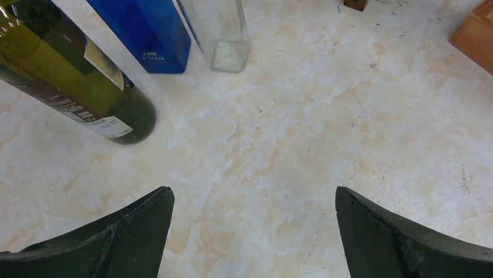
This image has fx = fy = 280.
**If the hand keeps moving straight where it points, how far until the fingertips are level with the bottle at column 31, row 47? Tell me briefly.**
Estimated 4.6 inches.

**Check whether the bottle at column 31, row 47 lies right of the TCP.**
No.

